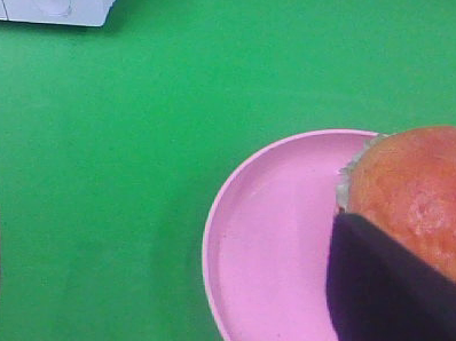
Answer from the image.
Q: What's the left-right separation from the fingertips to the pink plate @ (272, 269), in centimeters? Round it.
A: right: 7
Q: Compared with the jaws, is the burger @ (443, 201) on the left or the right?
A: right
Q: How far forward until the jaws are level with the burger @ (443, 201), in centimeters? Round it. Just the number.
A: 14
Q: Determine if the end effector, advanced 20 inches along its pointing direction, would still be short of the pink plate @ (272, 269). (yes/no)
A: No.
